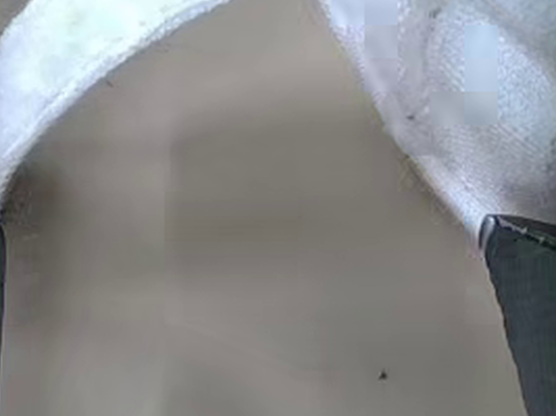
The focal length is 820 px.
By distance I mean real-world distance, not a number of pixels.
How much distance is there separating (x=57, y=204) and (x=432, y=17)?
0.207ft

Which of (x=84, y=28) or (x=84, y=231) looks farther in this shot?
(x=84, y=231)

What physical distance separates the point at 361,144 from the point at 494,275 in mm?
32

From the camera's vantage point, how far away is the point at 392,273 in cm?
12.0

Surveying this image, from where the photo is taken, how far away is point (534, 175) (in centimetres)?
10.0

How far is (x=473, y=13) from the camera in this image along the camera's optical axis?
10.0cm

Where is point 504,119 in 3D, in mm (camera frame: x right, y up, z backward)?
(26, 10, -99)

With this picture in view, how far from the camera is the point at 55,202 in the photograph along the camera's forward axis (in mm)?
126

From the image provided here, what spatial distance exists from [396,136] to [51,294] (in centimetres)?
5.8

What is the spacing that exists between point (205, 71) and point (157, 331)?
1.74 inches

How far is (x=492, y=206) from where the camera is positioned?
0.363 ft

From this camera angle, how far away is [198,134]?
13.0 centimetres

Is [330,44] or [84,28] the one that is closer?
[84,28]

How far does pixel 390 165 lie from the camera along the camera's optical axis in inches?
4.99

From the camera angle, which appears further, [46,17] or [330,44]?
[330,44]

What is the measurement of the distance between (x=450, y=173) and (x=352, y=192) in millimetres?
15

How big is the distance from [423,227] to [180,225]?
0.036 m

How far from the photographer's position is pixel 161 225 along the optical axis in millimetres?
125

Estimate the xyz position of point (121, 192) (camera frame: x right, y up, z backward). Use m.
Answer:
(-0.025, 0.002, -0.127)

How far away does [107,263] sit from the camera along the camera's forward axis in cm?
12.3

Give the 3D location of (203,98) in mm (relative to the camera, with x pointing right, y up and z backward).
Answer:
(-12, 18, -133)
